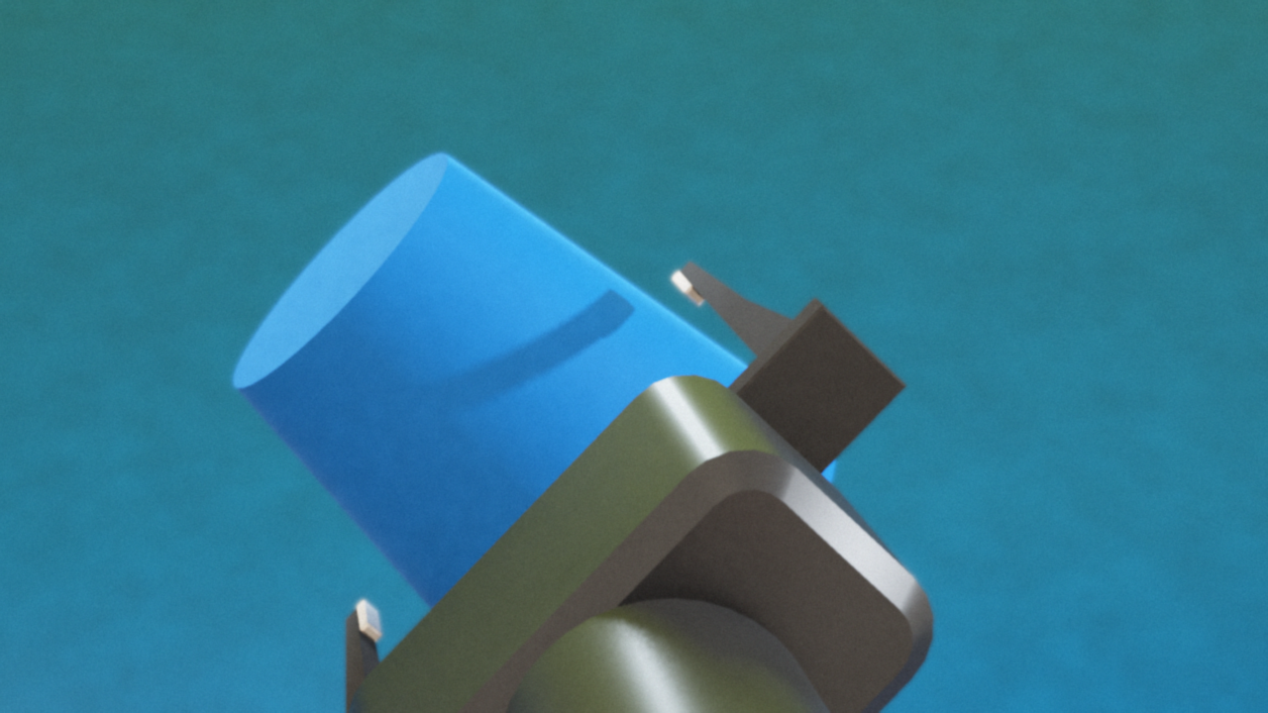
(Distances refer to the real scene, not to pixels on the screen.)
* **Euclidean distance the spot at (855, 636) to the spot at (51, 339):** 2.1 m
* **Euclidean distance the spot at (755, 260) to the spot at (1142, 341):** 0.4 m
* **Euclidean distance the spot at (741, 450) to the spot at (254, 134):** 2.4 m
* **the spot at (1142, 341) depth (from camera):** 2.4 m
* **larger camera distance the spot at (51, 339) or the spot at (855, 636):** the spot at (51, 339)
* **the spot at (741, 450) distance to camera:** 0.3 m
* **the spot at (1165, 13) depth:** 2.9 m
